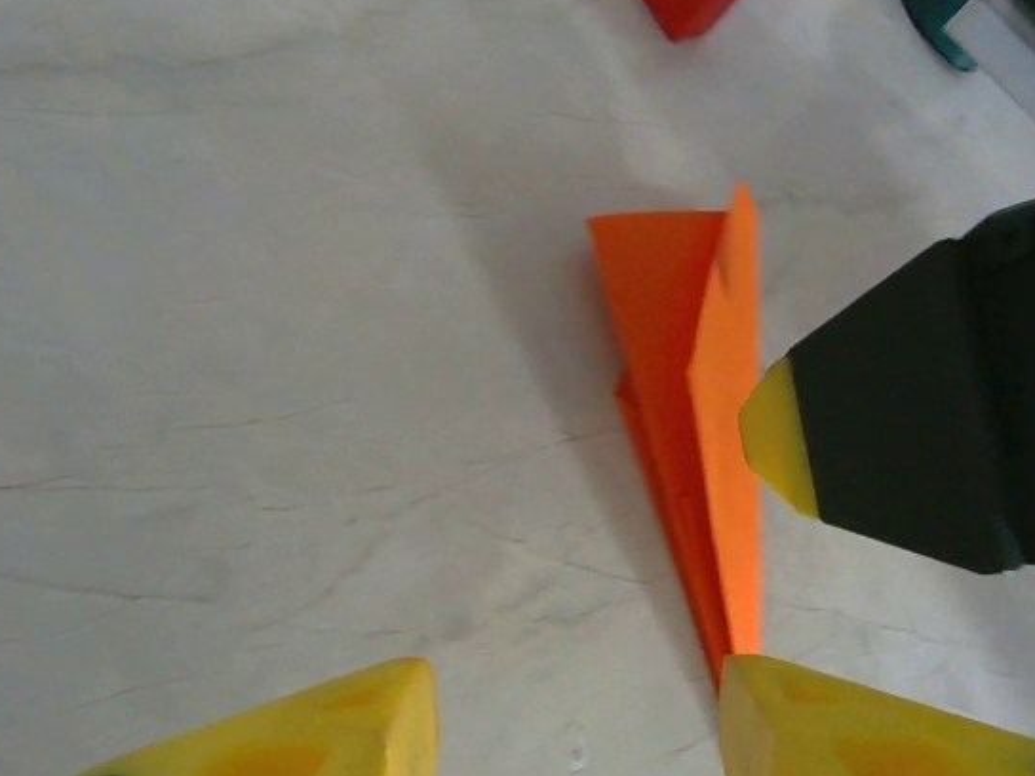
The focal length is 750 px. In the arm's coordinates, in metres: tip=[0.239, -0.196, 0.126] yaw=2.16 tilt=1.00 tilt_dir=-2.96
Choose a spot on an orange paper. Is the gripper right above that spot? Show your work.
Orange paper: at (678, 271)
Spot straight below the gripper: (337, 725)
Offset right in the image: about 0.096 m
Offset up in the image: about 0.151 m
Image right, in the arm's axes = (cos(yaw), sin(yaw)) = (cos(2.16), sin(2.16)) = (-0.556, 0.831)
Image up, in the arm's axes = (-sin(yaw), cos(yaw)) = (-0.831, -0.556)
Move = offset right * image right + offset up * image up = 0.096 * (-0.556, 0.831) + 0.151 * (-0.831, -0.556) = (-0.179, -0.004) m
Goal = tip + move = (0.239, -0.196) + (-0.179, -0.004) = (0.060, -0.200) m
Distance to move = sqrt((-0.179)^2 + (-0.004)^2) = 0.179 m
Lined up (within 0.02 m)? 0.179 >= 0.02, so no
